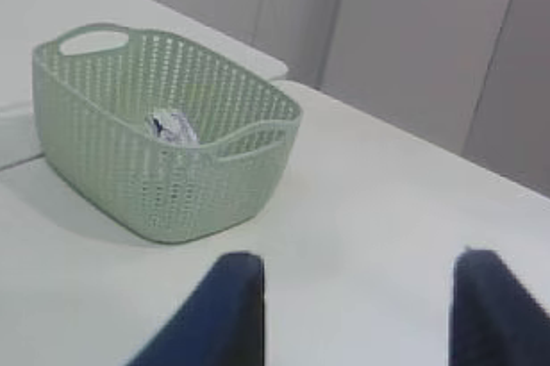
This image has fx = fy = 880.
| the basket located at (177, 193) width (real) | 21.1 cm |
